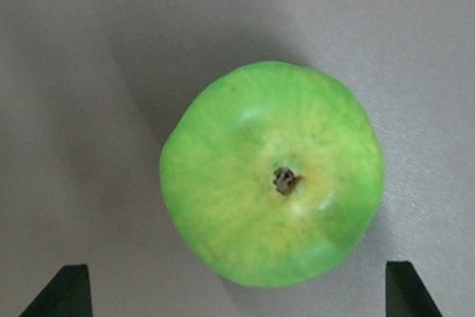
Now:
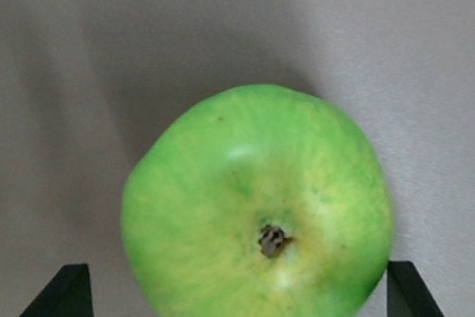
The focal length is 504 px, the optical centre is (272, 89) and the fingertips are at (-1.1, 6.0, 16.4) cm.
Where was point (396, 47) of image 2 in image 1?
[352, 17]
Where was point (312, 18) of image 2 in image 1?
[277, 1]
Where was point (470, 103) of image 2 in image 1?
[421, 57]
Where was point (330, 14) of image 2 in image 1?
out of view
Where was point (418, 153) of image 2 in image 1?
[382, 105]
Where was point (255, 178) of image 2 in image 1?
[265, 131]
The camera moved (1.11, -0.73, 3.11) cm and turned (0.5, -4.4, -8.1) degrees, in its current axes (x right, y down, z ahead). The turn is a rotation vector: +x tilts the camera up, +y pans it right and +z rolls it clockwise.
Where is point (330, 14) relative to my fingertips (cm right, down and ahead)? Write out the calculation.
Match in image 1: out of view, so can't triangulate
Depth ≈ 18.4 cm
Right of the camera = (x − centre x) × depth / focal length = (330 − 272) × 18.4 / 504 = 2.1 cm
Down from the camera = (y − centre y) × depth / focal length = (14 − 89) × 18.4 / 504 = -2.7 cm
From the fingertips = (right, down, depth) − fingertips = (2.1, -2.7, 18.4) − (-1.1, 6.0, 16.4) = (3.2, -8.7, 2.0) cm
Between the fingers? no
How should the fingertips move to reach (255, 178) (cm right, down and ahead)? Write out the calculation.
Match in image 1: (265, 131)
Lens distortion: small
Without the rotation = (265, 131) rotated by (-0.5, 4.4, 8.1) degrees = (297, 137)
Parallax in x = 297 − 255 = 42 px
Pixels from centre = 297 − 272 = 25 px
Depth = (focal length × move right − pixels from centre × move ahead) / parallax = (504 × 1.11 − 25 × 3.11) / 42 = (559.44 − 77.75) / 42 = 481.69 / 42 = 11.5 cm
Right of the camera = (x − centre x) × depth / focal length = (255 − 272) × 11.5 / 504 = -0.4 cm
Down from the camera = (y − centre y) × depth / focal length = (178 − 89) × 11.5 / 504 = 2.0 cm
From the fingertips = (right, down, depth) − fingertips = (-0.4, 2.0, 11.5) − (-1.1, 6.0, 16.4) = (0.7, -4.0, -4.9) cm
Between the fingers? no
